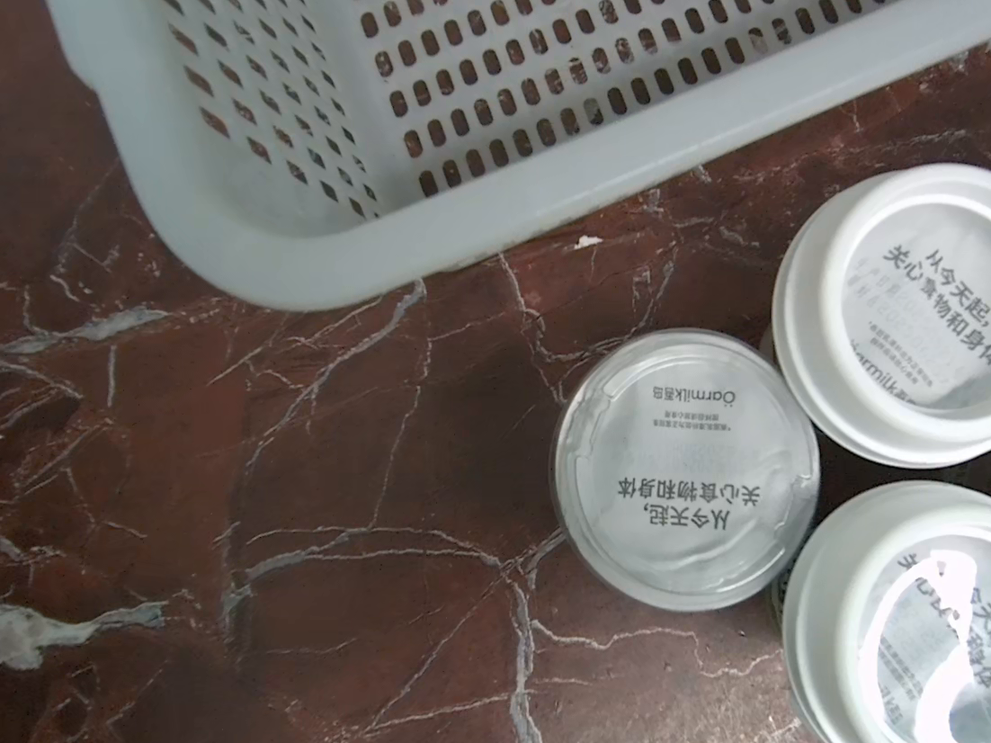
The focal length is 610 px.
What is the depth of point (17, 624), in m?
0.223
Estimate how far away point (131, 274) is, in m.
0.232
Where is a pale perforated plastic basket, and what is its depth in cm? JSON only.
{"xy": [397, 83], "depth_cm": 22.9}
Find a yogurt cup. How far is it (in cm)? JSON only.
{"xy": [685, 465], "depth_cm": 16.7}
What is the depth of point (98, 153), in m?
0.236
